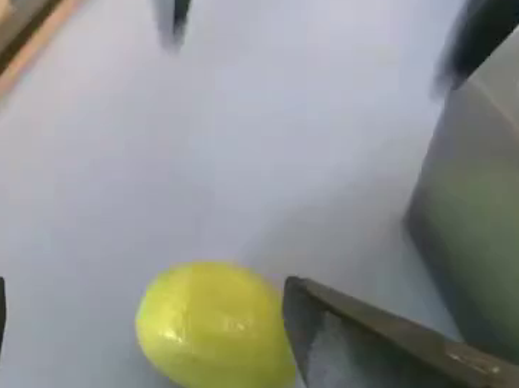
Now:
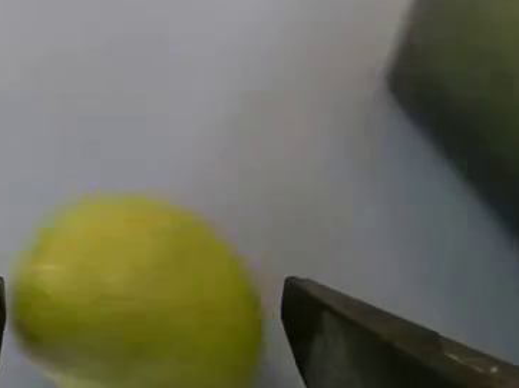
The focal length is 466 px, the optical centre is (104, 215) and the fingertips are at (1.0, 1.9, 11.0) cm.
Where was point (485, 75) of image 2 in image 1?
[466, 237]
